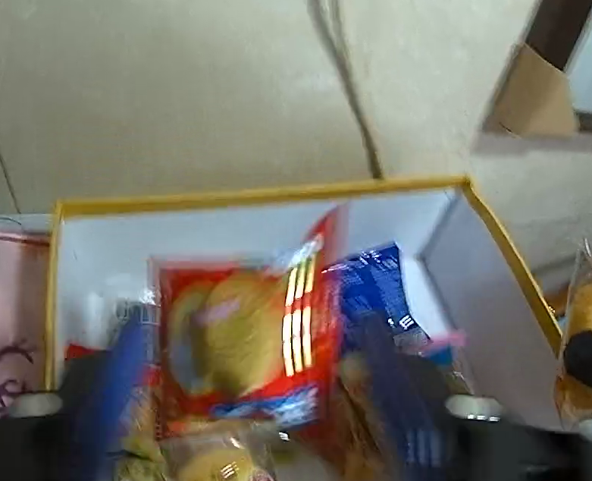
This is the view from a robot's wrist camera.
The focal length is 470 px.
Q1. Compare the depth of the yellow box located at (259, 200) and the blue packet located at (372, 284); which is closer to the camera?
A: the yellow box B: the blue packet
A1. A: the yellow box

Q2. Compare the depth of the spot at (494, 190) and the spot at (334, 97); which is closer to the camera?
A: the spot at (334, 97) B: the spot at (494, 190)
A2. A: the spot at (334, 97)

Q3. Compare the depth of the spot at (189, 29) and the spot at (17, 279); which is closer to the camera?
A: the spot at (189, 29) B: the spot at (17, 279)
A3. A: the spot at (189, 29)

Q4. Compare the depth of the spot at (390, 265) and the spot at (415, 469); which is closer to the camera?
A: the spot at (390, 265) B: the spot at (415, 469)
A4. B: the spot at (415, 469)

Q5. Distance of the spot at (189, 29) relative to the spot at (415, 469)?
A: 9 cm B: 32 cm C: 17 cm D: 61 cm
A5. B: 32 cm

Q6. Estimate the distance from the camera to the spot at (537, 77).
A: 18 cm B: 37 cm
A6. B: 37 cm

